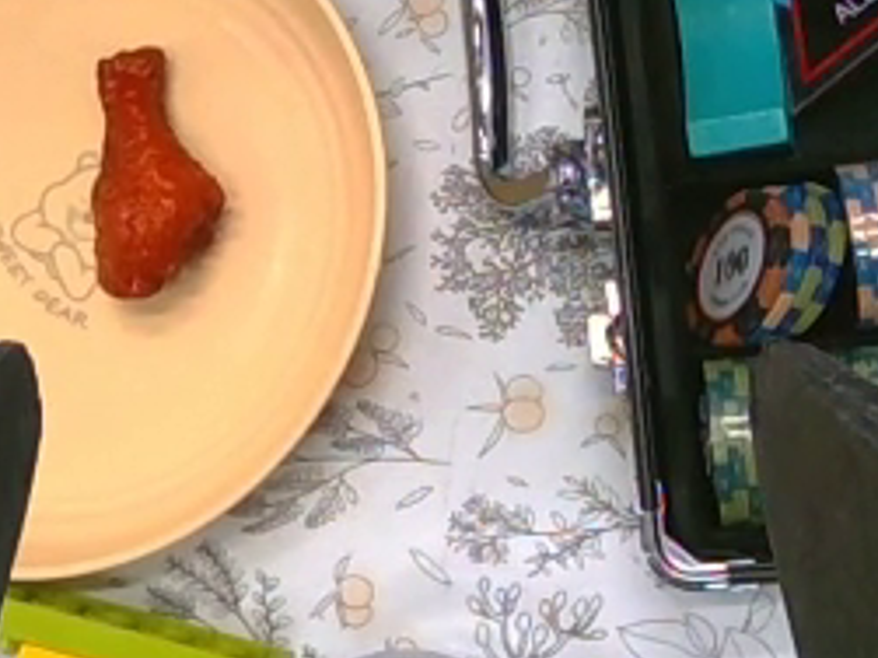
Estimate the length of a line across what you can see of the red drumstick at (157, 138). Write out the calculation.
Actual size ≈ 7.1 cm
Edges: (157, 50), (157, 292)
Size in pixels = 292 - 50 = 242 px
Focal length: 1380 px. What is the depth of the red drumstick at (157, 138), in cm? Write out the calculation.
Distance = focal length × actual size / size in pixels = 1380 × 7.1 / 242 = 40.5 cm
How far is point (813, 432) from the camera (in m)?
0.128
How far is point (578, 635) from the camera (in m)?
0.353
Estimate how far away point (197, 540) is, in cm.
38.0
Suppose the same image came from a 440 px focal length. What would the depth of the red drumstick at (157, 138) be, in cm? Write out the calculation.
Distance = focal length × actual size / size in pixels = 440 × 7.1 / 242 = 12.9 cm
